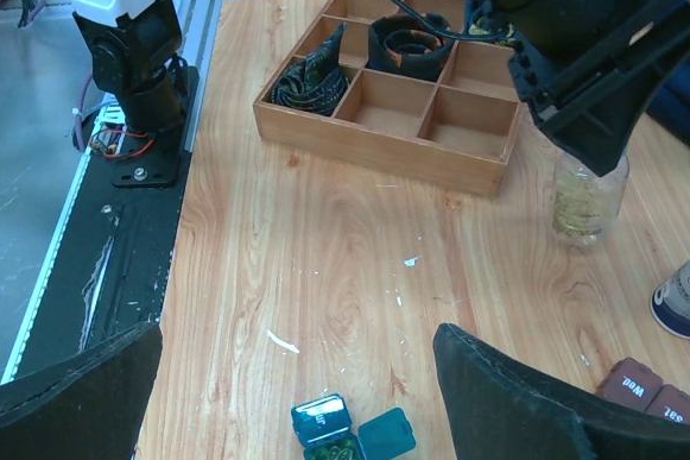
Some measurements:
**Question:** How far should I advance the hand so its fingertips are level with the wooden compartment tray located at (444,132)? Measure in mm. Format: JSON
**Answer:** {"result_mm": 357}

